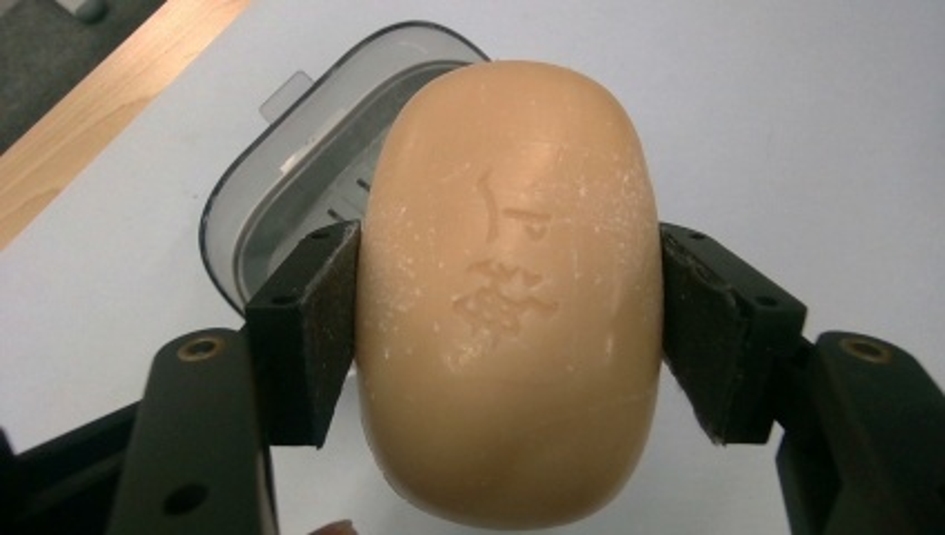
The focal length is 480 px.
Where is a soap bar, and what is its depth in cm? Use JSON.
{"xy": [509, 284], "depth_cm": 8.2}
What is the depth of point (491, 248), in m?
0.083
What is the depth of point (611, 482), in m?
0.087
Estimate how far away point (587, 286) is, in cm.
8.3
